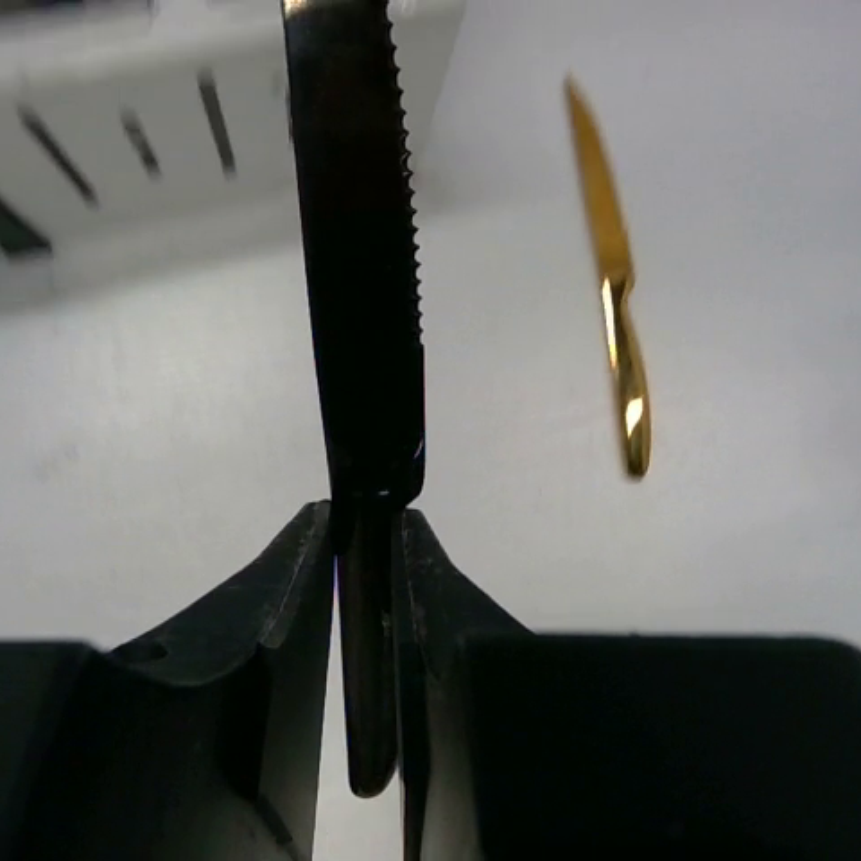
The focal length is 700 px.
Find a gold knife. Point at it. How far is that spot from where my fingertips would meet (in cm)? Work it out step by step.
Where the fingertips would meet: at (365, 521), depth: about 14.9 cm
Gold knife: at (603, 210), depth: about 37.6 cm
Ahead = object depth - fingertip depth = 37.6 - 14.9 = 22.7 cm
Right of the fingertips: about 11.9 cm
Down from the fingertips: about -14.1 cm
Straight-line distance = sqrt(ahead^2 + right^2 + down^2) = sqrt(22.7^2 + 11.9^2 + (-14.1)^2) = 29.3 cm
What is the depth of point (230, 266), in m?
0.355
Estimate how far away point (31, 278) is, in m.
0.346
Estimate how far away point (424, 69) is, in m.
0.269
